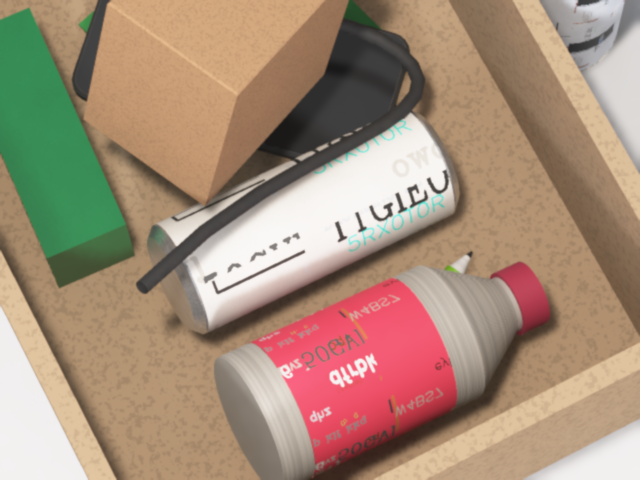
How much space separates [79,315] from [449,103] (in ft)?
0.647

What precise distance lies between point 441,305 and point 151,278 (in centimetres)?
12.9

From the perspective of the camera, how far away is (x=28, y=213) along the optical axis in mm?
1241

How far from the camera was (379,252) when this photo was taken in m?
1.286

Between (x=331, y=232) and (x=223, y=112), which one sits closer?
(x=223, y=112)

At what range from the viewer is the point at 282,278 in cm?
123.1

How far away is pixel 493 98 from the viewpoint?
51.41 inches

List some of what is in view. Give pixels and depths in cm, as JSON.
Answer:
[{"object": "can", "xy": [307, 224], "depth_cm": 122.7}]

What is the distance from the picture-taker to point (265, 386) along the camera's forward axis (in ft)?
3.883

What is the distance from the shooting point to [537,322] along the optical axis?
124.1cm

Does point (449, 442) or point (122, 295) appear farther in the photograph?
point (122, 295)

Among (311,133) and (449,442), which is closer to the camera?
(449,442)

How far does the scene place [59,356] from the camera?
1275 millimetres

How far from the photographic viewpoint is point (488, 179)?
1.295 m

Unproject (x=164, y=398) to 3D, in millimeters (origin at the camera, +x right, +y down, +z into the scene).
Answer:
(-70, 71, 1269)

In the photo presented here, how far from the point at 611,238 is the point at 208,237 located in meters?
0.180

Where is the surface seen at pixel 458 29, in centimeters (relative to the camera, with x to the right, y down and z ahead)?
(6.5, -9.8, 131.6)
